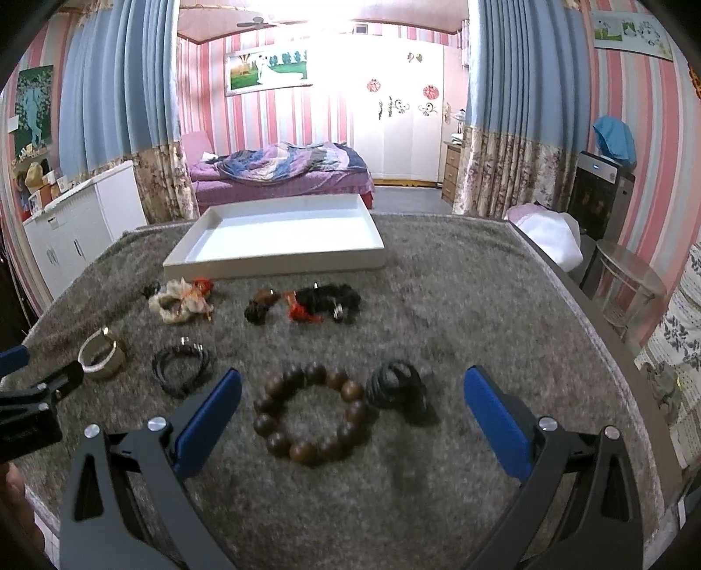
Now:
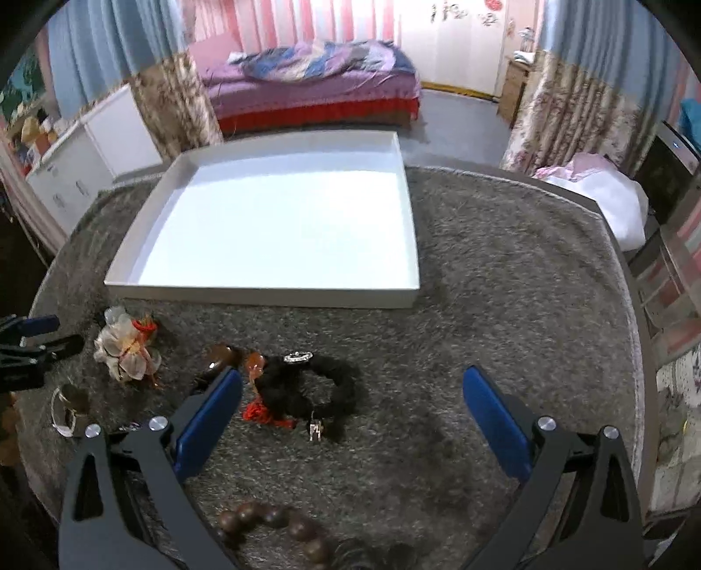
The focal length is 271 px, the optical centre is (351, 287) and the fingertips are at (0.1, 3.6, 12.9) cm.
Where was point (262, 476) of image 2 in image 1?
[301, 354]
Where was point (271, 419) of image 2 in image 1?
[306, 315]
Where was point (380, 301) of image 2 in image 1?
[362, 262]
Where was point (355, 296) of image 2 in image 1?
[349, 256]
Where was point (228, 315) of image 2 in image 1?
[266, 280]
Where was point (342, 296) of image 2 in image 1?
[337, 258]
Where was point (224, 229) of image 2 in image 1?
[253, 246]
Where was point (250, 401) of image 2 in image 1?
[291, 307]
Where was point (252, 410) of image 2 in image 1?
[293, 310]
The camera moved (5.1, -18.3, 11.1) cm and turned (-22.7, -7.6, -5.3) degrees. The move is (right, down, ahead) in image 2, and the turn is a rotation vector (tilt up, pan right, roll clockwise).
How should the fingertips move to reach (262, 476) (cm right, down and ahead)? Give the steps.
Same point in image 1: (301, 354)
Lens distortion: too large to triangulate
Depth ≈ 15.6 cm
Right of the camera ≈ -6.6 cm
Down from the camera ≈ 13.9 cm
From the fingertips = (right, down, depth) − fingertips = (-6.6, 13.9, 15.6) − (0.1, 3.6, 12.9) = (-6.7, 10.3, 2.7) cm
Would the fingertips close on that exact spot? no
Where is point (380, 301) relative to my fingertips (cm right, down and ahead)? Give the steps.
Same point in image 1: (362, 262)
Lens distortion: small
Without the rotation = (362, 262) rotated by (22.7, 7.6, 5.3) degrees = (411, 145)
Disparity in y = 145 − 301 = -156 px
Pixels from centre = 145 − 287 = -142 px
Depth = (focal length × move down − pixels from centre × move ahead) ÷ disparity = (271 × (-18.3) − (-142) × 11.1) ÷ (-156) = (-4959.3 − (-1576.2)) ÷ (-156) = -3383.1 ÷ (-156) = 21.7 cm
Right of the camera = (x − centre x) × depth ÷ focal length = (380 − 351) × 21.7 ÷ 271 = 2.3 cm
Down from the camera = (y − centre y) × depth ÷ focal length = (301 − 287) × 21.7 ÷ 271 = 1.1 cm
From the fingertips = (right, down, depth) − fingertips = (2.3, 1.1, 21.7) − (0.1, 3.6, 12.9) = (2.2, -2.5, 8.8) cm
Would the fingertips close on that exact spot? no
